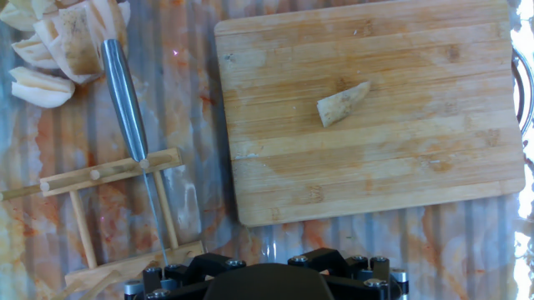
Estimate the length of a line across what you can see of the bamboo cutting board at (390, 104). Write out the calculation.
Actual span ≈ 32.9 cm
Endpoints: (228, 124), (511, 90)
Span in the image = √((511 − 228)² + (124 − 90)²) = 285 px
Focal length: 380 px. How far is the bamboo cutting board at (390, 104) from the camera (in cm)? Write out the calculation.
Distance = focal length × actual span / span in the image = 380 × 32.9 / 285 = 43.9 cm
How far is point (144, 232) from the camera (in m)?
0.444
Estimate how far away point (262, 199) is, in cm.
43.0
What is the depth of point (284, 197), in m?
0.431
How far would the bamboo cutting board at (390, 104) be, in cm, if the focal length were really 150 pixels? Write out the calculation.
Distance = focal length × actual span / span in the image = 150 × 32.9 / 285 = 17.3 cm
